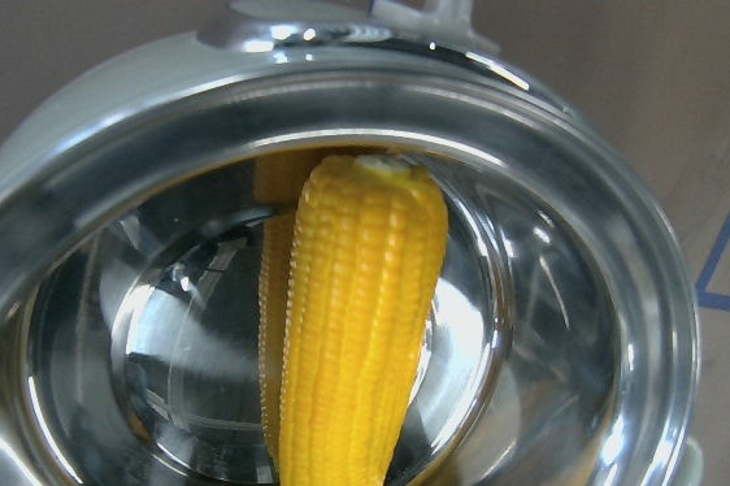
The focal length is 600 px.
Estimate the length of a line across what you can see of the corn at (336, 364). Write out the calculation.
Physical size ≈ 4.6 cm
Endpoints: (285, 357), (415, 376)
Size in pixels = √((415 - 285)² + (376 - 357)²) = 131 px
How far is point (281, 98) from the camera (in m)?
0.126
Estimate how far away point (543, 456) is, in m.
0.248
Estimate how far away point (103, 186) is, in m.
0.121
